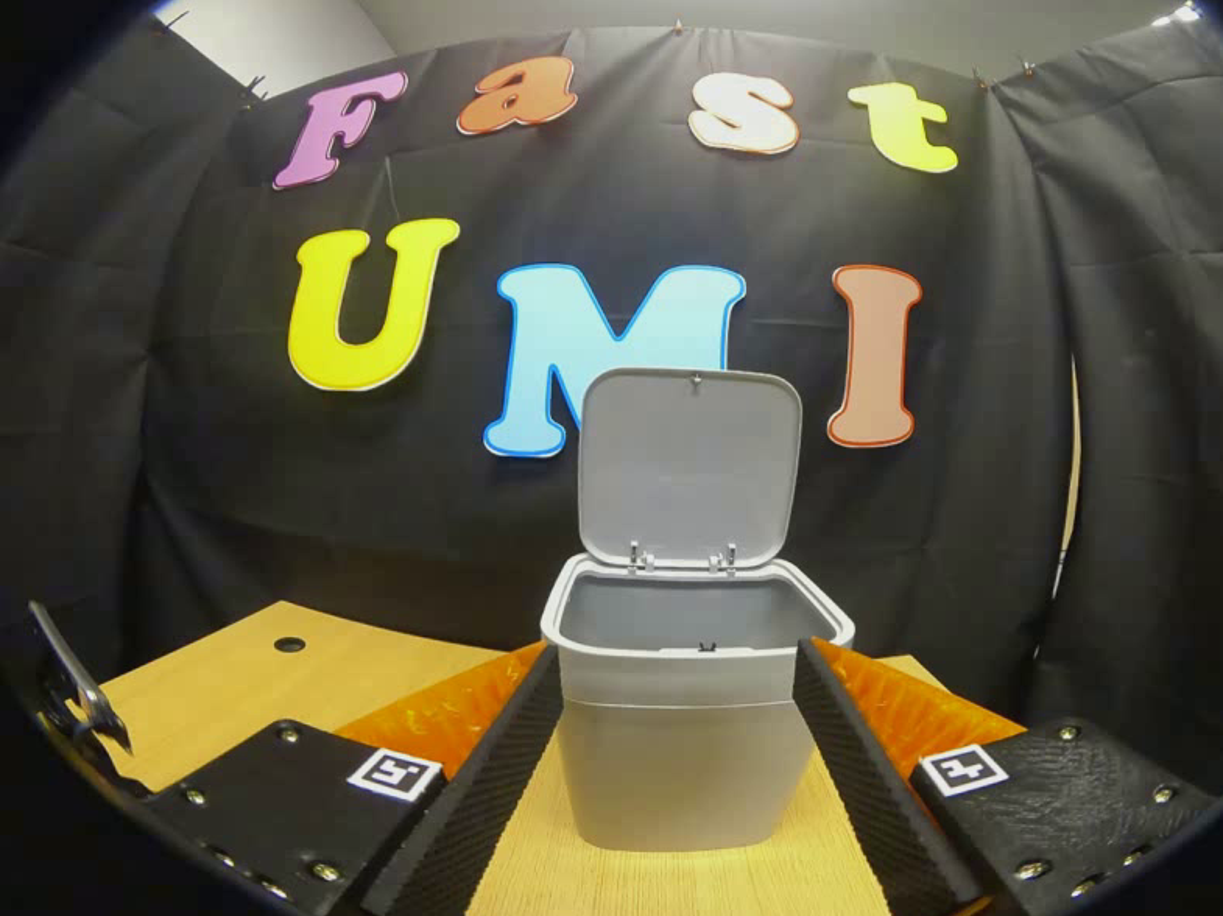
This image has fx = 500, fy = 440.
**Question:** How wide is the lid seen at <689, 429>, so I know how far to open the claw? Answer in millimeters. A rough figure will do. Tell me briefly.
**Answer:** Around 192mm, I'd say.

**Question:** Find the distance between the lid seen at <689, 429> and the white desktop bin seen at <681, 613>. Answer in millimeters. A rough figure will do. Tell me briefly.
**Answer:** approx 200mm

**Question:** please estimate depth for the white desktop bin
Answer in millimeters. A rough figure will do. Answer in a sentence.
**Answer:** The white desktop bin sits about 448mm away.

